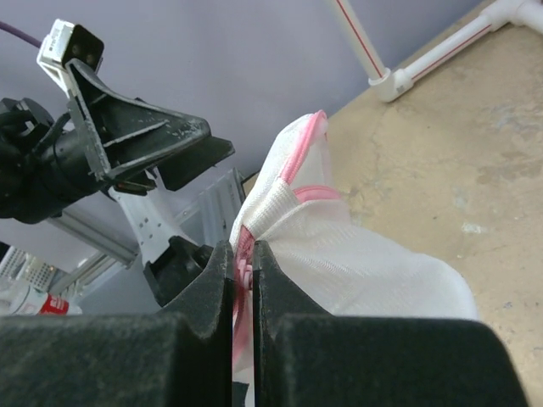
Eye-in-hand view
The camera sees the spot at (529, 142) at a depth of 41.1 centimeters.
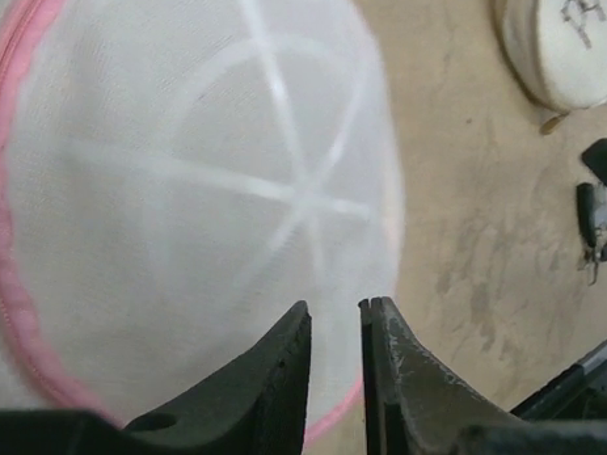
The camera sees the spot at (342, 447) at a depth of 26.2 centimeters.
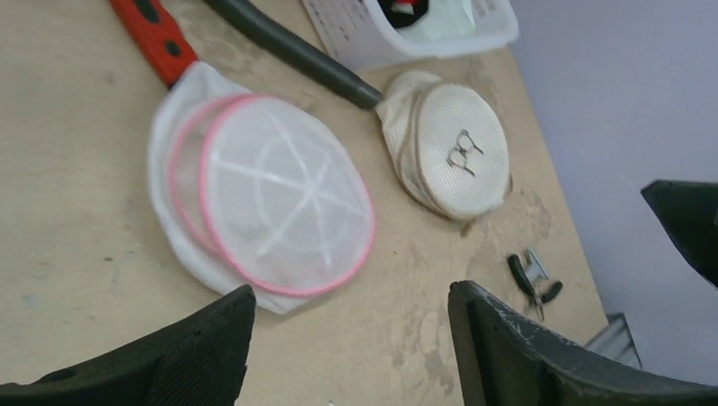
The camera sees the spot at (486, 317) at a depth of 11.7 centimeters.
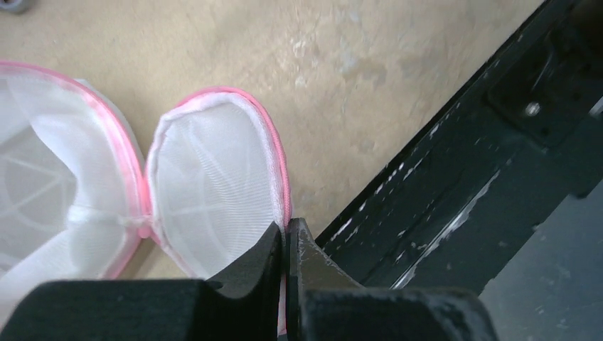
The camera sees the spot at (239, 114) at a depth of 15.5 centimeters.
